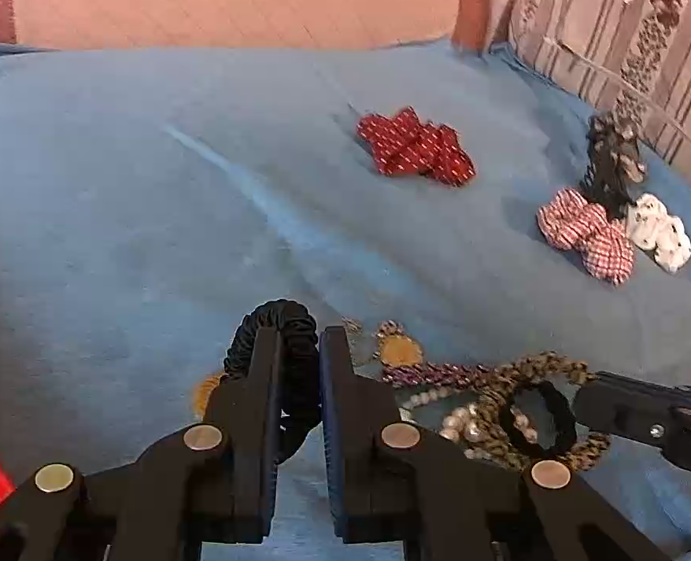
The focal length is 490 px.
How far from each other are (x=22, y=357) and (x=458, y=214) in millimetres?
312

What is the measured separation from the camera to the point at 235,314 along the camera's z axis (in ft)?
0.802

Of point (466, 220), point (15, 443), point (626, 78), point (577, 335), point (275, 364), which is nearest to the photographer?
point (275, 364)

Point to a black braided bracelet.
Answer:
[302,384]

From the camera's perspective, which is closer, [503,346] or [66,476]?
[66,476]

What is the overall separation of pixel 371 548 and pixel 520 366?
0.118 m

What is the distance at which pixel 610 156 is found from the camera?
1.551 feet

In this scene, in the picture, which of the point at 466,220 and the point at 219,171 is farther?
the point at 466,220

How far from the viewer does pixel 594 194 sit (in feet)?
1.459

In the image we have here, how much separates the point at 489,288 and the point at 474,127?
0.247 metres

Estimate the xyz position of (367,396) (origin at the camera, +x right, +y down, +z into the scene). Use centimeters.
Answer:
(0.5, 2.4, 9.7)

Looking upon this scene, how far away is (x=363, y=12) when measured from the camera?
0.586 meters

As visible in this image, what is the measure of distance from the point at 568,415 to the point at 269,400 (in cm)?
21.2

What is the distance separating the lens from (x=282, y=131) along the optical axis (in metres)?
0.381

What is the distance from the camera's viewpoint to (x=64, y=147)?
0.293m

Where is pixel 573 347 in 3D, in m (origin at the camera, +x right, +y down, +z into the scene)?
(0.152, 0.048, 0.297)

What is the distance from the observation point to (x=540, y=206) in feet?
1.352

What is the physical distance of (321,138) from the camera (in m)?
0.391
